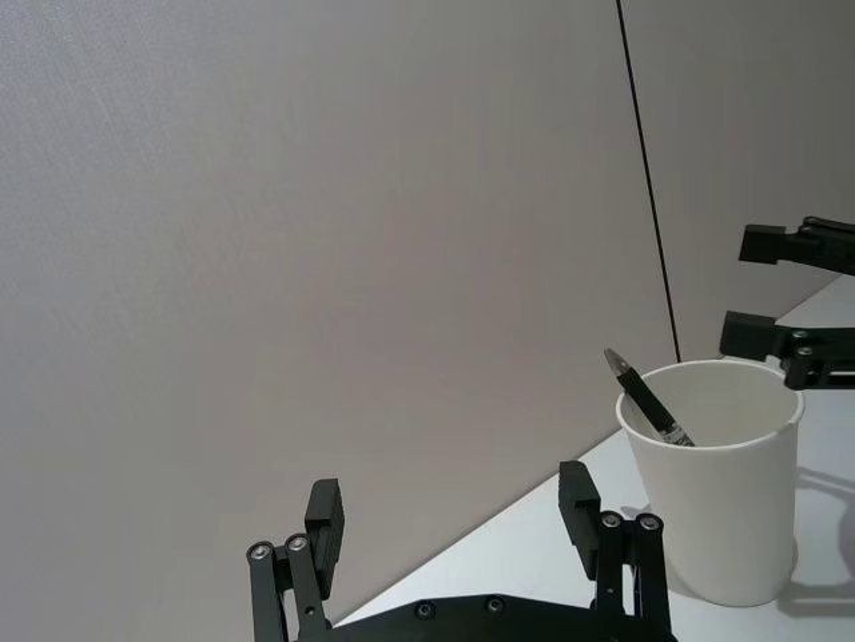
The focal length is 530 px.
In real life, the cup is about 135 mm long.
